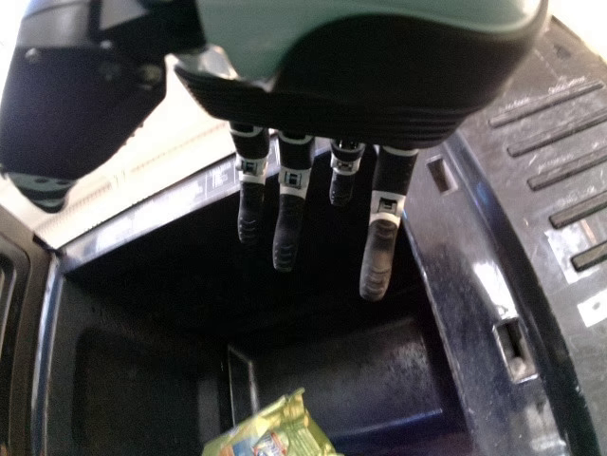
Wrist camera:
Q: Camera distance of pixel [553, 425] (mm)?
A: About 102 millimetres from the camera.
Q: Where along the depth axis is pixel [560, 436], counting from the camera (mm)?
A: Somewhere near 98 millimetres.
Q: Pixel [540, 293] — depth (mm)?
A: Approximately 106 millimetres.
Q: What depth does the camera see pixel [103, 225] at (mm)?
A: Roughly 251 millimetres from the viewpoint.
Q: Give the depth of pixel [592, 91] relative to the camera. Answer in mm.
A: Approximately 126 millimetres.
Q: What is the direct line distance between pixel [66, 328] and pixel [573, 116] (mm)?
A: I'd say 360 millimetres.
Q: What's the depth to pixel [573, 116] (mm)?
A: Close to 124 millimetres.
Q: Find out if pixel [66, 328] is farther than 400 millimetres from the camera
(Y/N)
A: N
